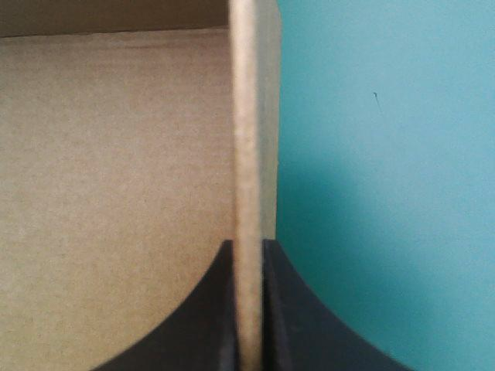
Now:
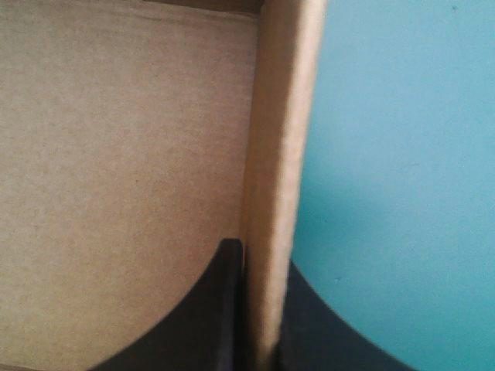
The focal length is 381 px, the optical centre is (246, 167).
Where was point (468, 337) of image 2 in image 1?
[409, 300]
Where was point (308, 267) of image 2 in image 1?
[297, 251]
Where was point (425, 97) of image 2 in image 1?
[360, 144]
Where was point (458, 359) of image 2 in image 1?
[405, 318]
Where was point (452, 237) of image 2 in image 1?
[388, 228]
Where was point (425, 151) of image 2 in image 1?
[363, 174]
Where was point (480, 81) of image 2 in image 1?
[393, 132]
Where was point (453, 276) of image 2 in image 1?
[392, 255]
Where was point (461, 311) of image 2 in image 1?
[401, 280]
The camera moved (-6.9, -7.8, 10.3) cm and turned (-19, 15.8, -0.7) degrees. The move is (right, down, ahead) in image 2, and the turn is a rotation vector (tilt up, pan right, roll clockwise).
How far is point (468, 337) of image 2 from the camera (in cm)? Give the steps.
In image 1: (409, 300)
Lens distortion: small
Corrected for the turn = (409, 300) rotated by (19, -15.8, 0.7) degrees = (288, 165)
Shift in x = 288 − 468 = -180 px
Pixels from centre = 288 − 246 = 42 px
Depth = (focal length × move right − pixels from centre × move ahead) ÷ shift = (381 × (-6.9) − 42 × 10.3) ÷ (-180) = (-2628.9 − 432.6) ÷ (-180) = -3061.5 ÷ (-180) = 17.0 cm
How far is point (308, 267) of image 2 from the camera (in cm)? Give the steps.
In image 1: (297, 251)
Lens distortion: small
Corrected for the turn = (297, 251) rotated by (19, -15.8, 0.7) degrees = (190, 122)
Shift in y = 122 − 267 = -145 px
Pixels from centre = 122 − 167 = -45 px
Depth = (focal length × move down − pixels from centre × move ahead) ÷ shift = (381 × (-7.8) − (-45) × 10.3) ÷ (-145) = (-2971.8 − (-463.5)) ÷ (-145) = -2508.3 ÷ (-145) = 17.3 cm
